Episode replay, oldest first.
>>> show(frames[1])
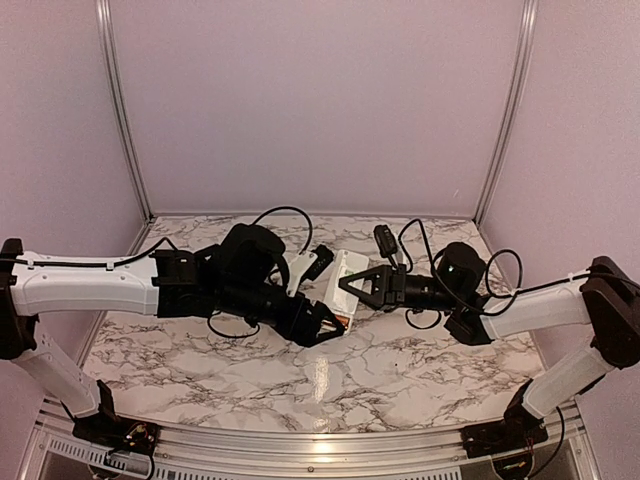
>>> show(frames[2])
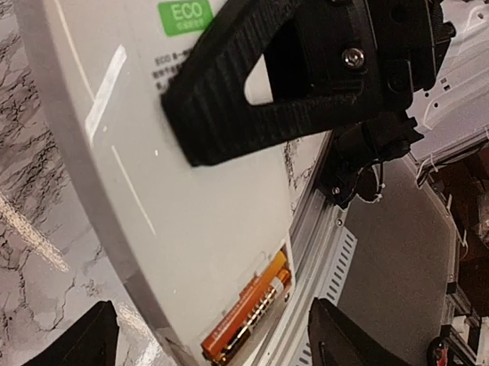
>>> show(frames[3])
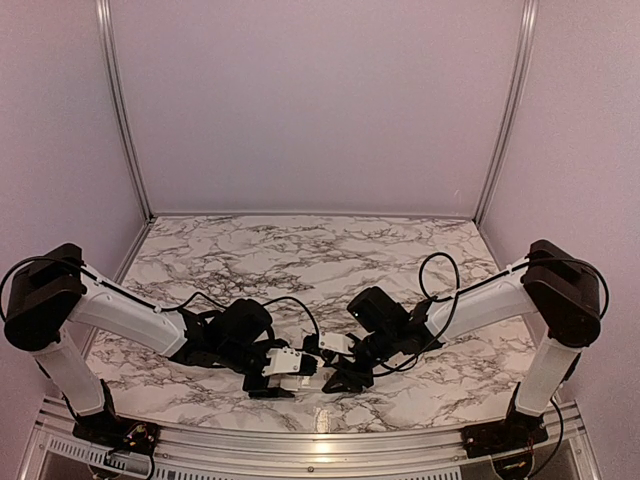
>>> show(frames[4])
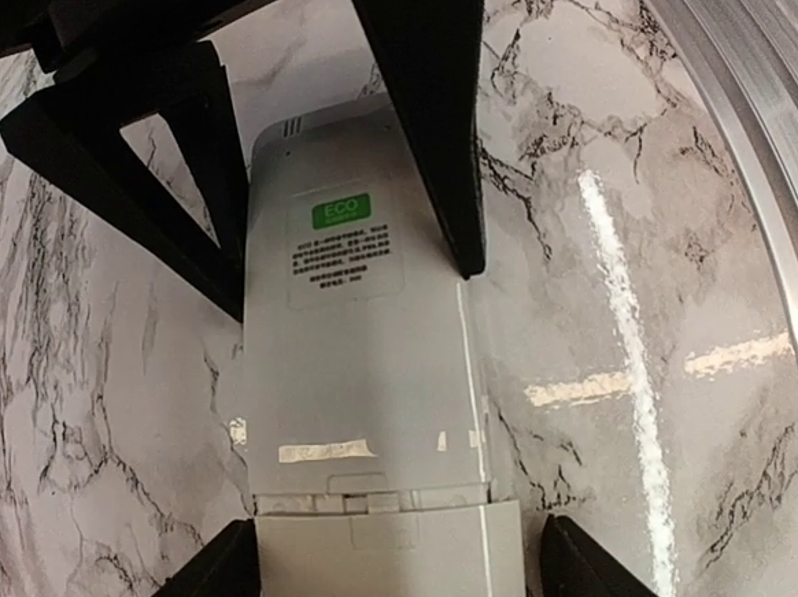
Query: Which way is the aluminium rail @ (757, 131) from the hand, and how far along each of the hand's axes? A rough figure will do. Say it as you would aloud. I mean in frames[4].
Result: Eleven centimetres to the right, nine centimetres up, six centimetres forward.
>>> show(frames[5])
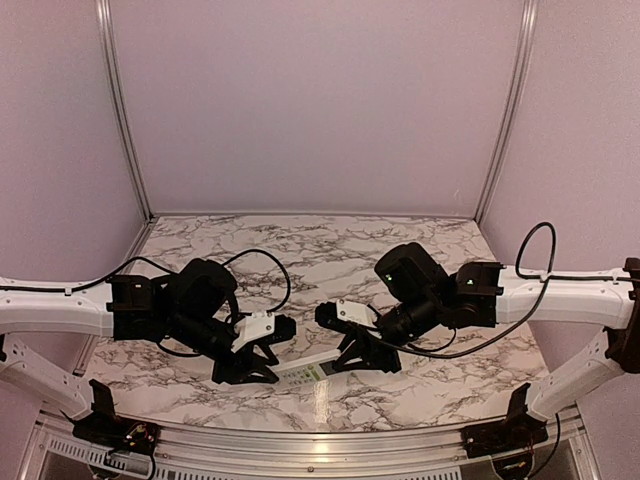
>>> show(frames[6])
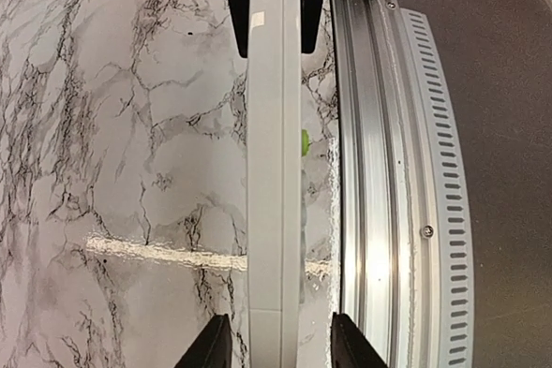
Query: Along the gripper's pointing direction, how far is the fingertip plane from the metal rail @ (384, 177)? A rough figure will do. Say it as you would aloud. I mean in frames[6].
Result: Seventeen centimetres.
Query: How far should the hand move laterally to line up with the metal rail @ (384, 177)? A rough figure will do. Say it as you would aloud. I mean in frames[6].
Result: Nine centimetres to the right.
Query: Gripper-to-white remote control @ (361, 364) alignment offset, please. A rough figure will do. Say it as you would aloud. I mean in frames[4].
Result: One centimetre to the left, four centimetres up.
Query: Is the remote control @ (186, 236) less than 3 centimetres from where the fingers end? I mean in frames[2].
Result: No.
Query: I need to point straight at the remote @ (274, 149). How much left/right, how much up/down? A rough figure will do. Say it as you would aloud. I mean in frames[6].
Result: Zero centimetres to the left, six centimetres up.
